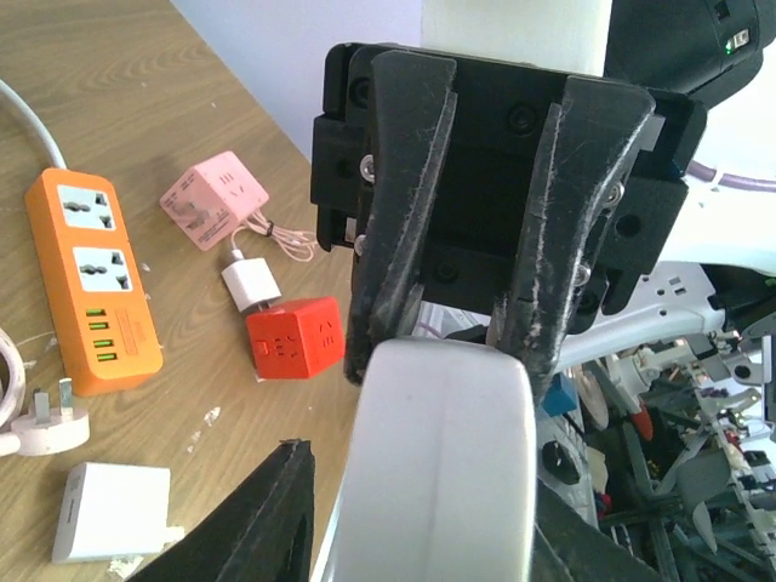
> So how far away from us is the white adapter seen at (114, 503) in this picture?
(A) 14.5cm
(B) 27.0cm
(B) 27.0cm
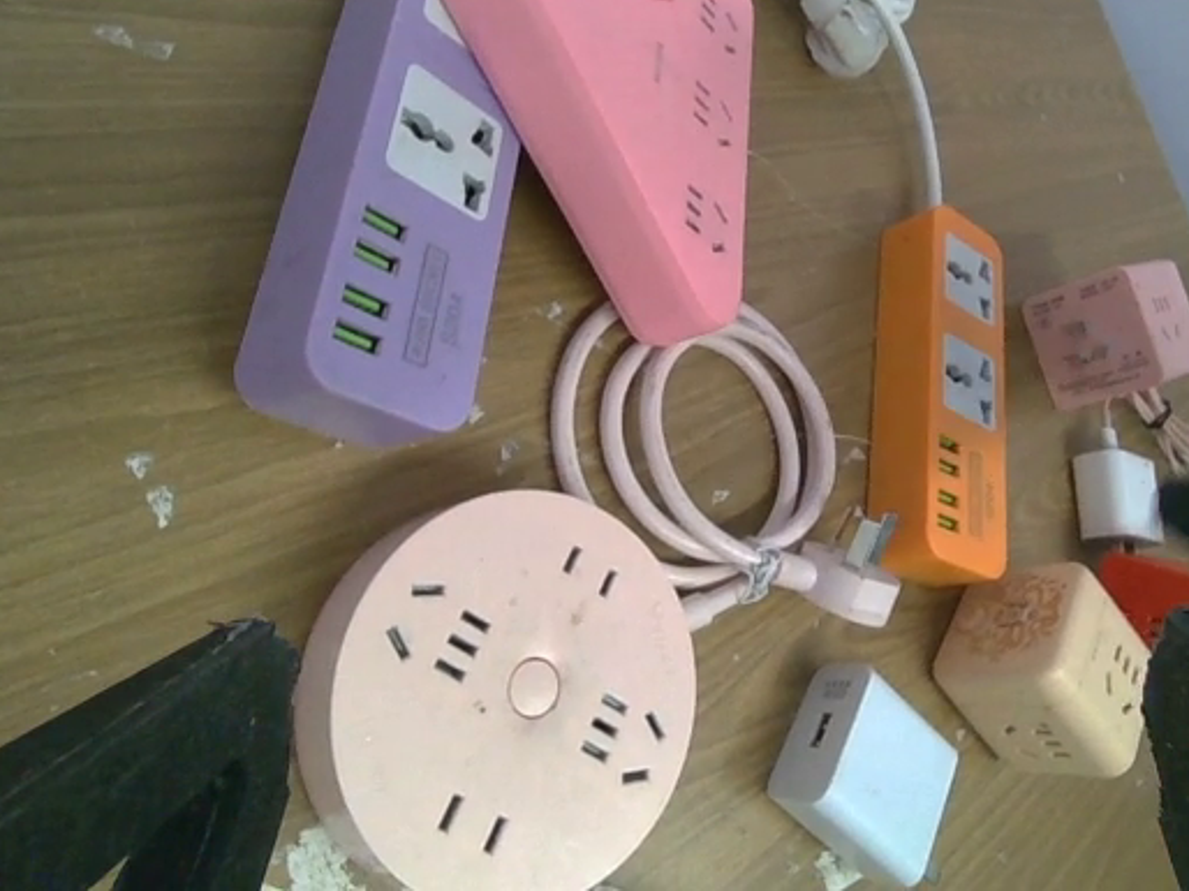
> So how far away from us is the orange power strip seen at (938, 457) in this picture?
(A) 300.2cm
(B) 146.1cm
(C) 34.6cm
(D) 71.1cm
(C) 34.6cm
